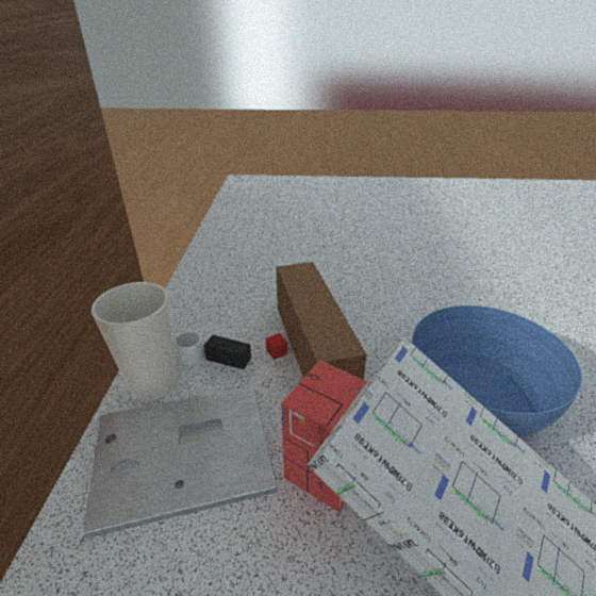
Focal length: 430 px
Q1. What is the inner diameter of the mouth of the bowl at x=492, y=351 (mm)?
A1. 151

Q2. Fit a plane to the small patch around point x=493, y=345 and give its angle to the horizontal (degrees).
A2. 61

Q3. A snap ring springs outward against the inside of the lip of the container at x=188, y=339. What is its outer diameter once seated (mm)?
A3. 28

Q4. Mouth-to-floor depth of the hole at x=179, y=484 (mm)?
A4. 5

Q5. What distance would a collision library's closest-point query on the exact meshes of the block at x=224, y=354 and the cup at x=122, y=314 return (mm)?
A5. 37

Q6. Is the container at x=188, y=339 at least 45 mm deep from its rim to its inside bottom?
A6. no

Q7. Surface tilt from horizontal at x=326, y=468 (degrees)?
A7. 90

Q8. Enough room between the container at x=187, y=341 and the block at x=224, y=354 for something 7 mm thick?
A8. no

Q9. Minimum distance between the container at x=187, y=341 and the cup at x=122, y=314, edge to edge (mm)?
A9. 13

